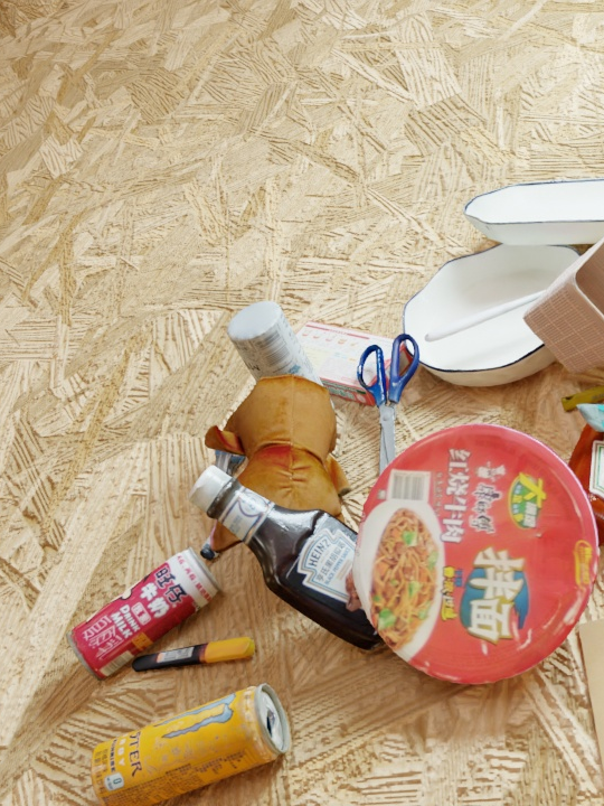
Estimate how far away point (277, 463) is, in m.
0.877
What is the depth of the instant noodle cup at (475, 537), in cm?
78.9
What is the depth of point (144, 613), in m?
0.901
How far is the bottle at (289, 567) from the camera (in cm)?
83.5
